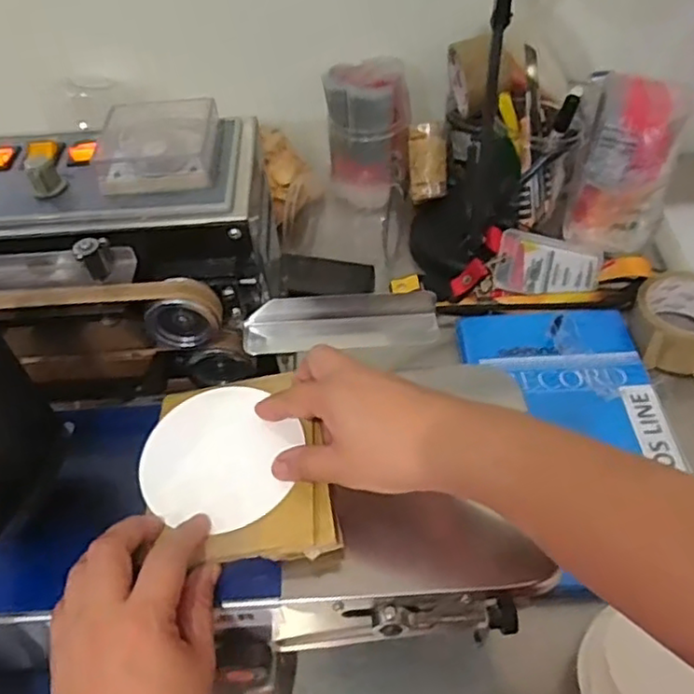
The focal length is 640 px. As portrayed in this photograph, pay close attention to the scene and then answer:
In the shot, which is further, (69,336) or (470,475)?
(69,336)

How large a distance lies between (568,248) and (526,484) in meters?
0.496

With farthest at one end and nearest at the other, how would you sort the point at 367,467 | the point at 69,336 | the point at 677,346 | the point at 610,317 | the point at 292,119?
the point at 292,119 → the point at 610,317 → the point at 677,346 → the point at 69,336 → the point at 367,467

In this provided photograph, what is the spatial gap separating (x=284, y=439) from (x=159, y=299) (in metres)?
0.119

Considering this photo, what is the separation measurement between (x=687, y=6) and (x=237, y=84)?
0.583m

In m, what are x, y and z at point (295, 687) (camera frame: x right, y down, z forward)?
(-0.037, 0.246, 0.463)

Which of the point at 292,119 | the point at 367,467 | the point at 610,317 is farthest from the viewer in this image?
the point at 292,119

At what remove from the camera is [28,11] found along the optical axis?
2.636 ft

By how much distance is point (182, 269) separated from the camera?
43.1 centimetres

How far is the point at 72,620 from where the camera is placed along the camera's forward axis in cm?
29.9

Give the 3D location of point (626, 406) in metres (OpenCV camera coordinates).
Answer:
(0.255, 0.054, 0.585)

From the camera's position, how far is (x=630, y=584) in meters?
0.278

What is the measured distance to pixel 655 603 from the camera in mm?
276

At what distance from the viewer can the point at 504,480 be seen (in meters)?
0.294

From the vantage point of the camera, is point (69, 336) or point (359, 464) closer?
point (359, 464)

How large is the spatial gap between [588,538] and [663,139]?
0.467m

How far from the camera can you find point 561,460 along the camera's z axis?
0.290 m

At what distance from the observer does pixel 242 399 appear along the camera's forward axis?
15.64 inches

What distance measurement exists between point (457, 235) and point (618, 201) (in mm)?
173

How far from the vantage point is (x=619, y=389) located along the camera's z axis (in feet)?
1.949

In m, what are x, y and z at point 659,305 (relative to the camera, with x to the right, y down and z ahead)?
(0.331, -0.044, 0.679)

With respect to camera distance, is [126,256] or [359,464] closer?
[359,464]

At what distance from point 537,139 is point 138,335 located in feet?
1.662
